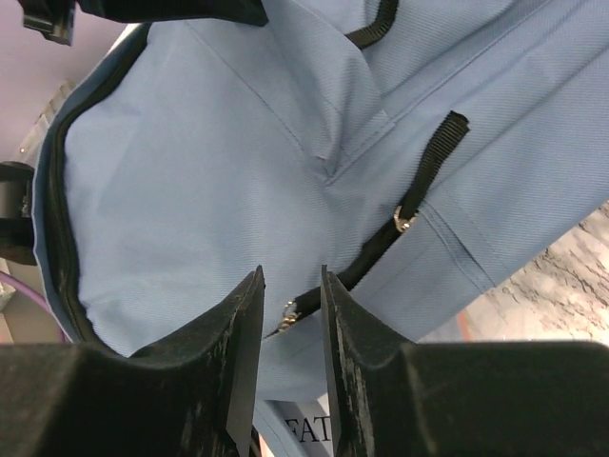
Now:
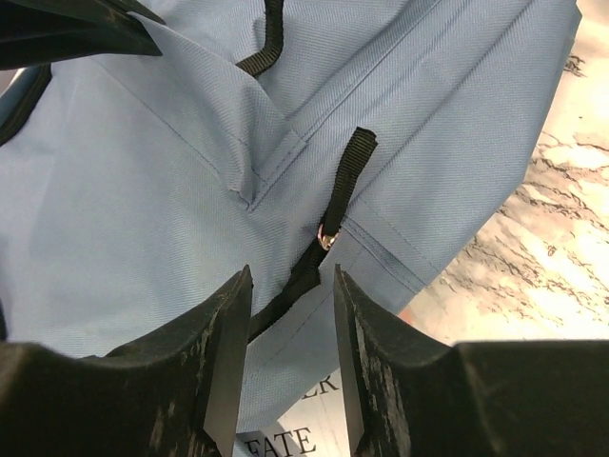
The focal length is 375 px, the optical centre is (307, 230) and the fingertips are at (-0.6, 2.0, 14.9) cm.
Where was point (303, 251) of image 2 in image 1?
[377, 228]
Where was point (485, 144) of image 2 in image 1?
[581, 149]
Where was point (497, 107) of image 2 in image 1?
[600, 112]
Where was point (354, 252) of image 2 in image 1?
[427, 239]
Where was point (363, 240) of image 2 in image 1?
[438, 228]
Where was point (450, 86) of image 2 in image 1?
[554, 83]
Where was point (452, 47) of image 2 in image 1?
[561, 44]
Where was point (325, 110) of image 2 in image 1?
[419, 95]
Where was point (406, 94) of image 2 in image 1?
[506, 87]
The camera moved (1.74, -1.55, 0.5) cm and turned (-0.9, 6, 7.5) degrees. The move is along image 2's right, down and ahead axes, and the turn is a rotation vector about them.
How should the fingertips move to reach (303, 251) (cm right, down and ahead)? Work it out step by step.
In image 1: (377, 228)
Lens distortion: small
With the camera's turn undone = (377, 228) rotated by (0.9, -6, -7.5) degrees = (336, 216)
Disparity in y = 216 − 251 = -35 px
Pixels from centre = 216 − 230 = -14 px
Depth = (focal length × move down − pixels from centre × move ahead) / disparity = (375 × (-1.55) − (-14) × 0.5) / (-35) = (-581.25 − (-7)) / (-35) = -574.25 / (-35) = 16.4 cm
Right of the camera = (x − centre x) × depth / focal length = (303 − 307) × 16.4 / 375 = -0.2 cm
Down from the camera = (y − centre y) × depth / focal length = (251 − 230) × 16.4 / 375 = 0.9 cm
From the fingertips = (right, down, depth) − fingertips = (-0.2, 0.9, 16.4) − (-0.6, 2.0, 14.9) = (0.4, -1.1, 1.5) cm
Between the fingers? no
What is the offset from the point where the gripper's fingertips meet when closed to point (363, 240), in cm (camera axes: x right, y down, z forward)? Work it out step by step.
In image 1: (438, 228)
Lens distortion: small
With the camera's turn undone = (438, 228) rotated by (0.9, -6, -7.5) degrees = (394, 208)
Disparity in y = 208 − 240 = -32 px
Pixels from centre = 208 − 230 = -22 px
Depth = (focal length × move down − pixels from centre × move ahead) / disparity = (375 × (-1.55) − (-22) × 0.5) / (-32) = (-581.25 − (-11)) / (-32) = -570.25 / (-32) = 17.8 cm
Right of the camera = (x − centre x) × depth / focal length = (363 − 307) × 17.8 / 375 = 2.7 cm
Down from the camera = (y − centre y) × depth / focal length = (240 − 230) × 17.8 / 375 = 0.5 cm
From the fingertips = (right, down, depth) − fingertips = (2.7, 0.5, 17.8) − (-0.6, 2.0, 14.9) = (3.3, -1.5, 2.9) cm
Between the fingers? no
